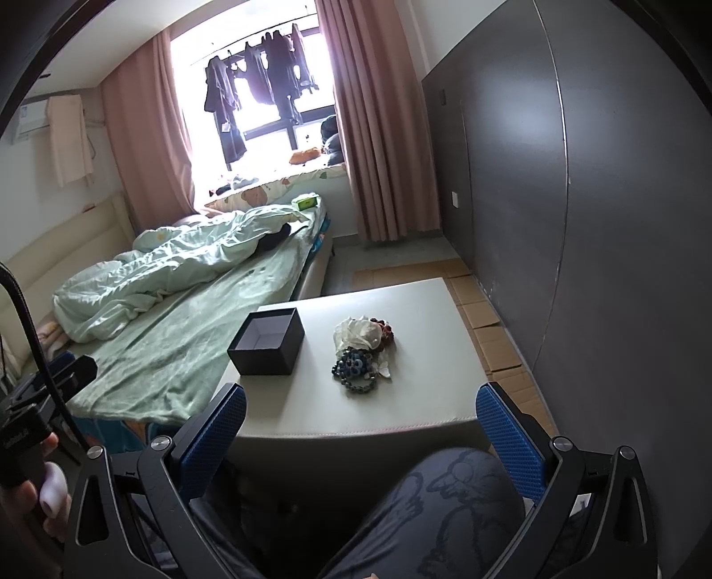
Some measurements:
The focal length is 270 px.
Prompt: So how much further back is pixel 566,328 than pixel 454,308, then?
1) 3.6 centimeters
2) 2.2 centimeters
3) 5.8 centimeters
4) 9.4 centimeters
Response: 4

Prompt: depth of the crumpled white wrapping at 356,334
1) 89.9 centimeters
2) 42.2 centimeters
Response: 2

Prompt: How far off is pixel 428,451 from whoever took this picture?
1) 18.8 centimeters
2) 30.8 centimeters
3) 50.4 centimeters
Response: 2

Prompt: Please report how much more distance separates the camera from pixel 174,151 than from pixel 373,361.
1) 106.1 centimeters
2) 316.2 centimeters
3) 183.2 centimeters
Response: 1

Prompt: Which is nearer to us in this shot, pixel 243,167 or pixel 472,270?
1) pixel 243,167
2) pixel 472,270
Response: 2

